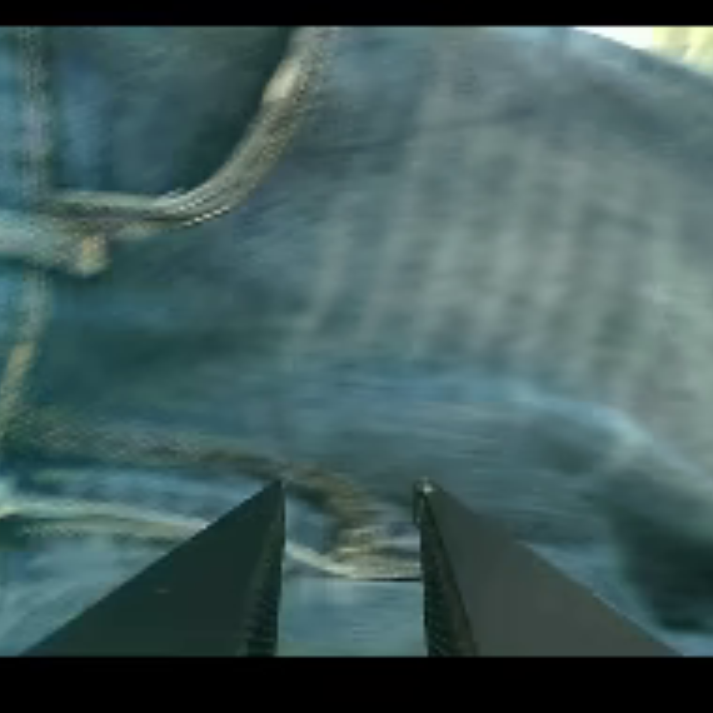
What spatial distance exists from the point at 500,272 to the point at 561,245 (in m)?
0.029

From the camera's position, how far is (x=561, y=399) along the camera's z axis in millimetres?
343

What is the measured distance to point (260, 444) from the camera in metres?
0.294

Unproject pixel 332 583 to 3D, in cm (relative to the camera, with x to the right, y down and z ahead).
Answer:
(-0.8, 7.5, 29.6)

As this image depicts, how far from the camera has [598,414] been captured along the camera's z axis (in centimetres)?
35.0

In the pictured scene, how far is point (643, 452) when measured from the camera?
14.01 inches

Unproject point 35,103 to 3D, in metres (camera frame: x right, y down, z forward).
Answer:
(-0.100, -0.079, 0.278)

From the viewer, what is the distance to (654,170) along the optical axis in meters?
0.358

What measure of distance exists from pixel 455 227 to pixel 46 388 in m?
0.150

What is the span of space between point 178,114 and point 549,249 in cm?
14.6

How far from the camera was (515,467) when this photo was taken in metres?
0.331

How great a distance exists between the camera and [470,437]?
32.5 centimetres

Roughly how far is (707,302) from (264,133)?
195 mm

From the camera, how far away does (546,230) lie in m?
0.341

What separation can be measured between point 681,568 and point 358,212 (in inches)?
7.47

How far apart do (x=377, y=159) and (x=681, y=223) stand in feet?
0.445

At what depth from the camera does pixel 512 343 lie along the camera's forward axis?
0.336 meters

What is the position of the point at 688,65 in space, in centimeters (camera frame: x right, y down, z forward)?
(13.1, -11.5, 36.1)
